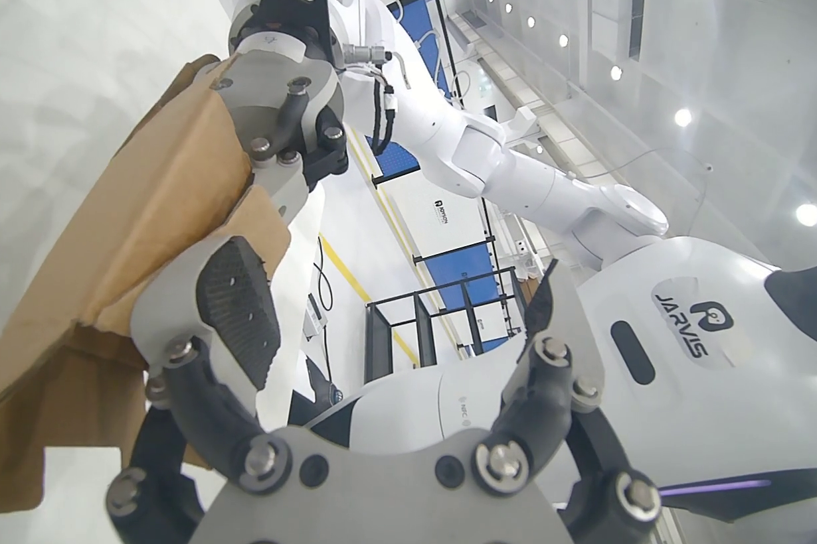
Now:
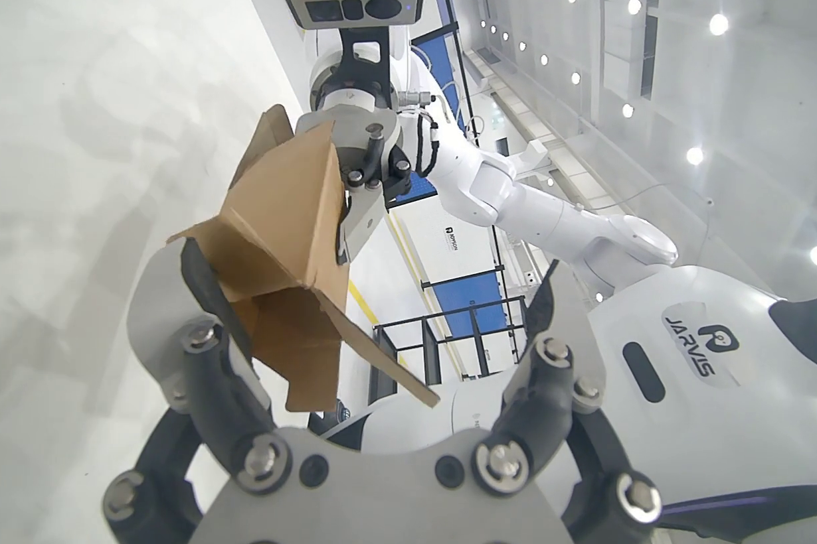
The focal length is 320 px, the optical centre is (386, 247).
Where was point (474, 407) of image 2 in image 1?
[463, 392]
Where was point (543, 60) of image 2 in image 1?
[529, 22]
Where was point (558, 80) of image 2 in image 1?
[545, 43]
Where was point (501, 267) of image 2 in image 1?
[492, 238]
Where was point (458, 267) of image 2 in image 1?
[449, 240]
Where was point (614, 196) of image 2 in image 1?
[603, 162]
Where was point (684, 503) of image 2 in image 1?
[678, 485]
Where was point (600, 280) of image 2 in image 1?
[589, 253]
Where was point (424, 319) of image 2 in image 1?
[416, 294]
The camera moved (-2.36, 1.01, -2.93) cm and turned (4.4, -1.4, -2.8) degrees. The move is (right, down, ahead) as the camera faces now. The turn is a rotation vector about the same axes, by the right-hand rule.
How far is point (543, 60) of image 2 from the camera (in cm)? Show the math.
Match in image 1: (529, 22)
Lens distortion: too large to triangulate
Estimated depth ≈ 558.2 cm
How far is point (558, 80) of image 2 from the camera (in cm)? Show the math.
Match in image 1: (545, 43)
Lens distortion: too large to triangulate
Estimated depth ≈ 546.3 cm
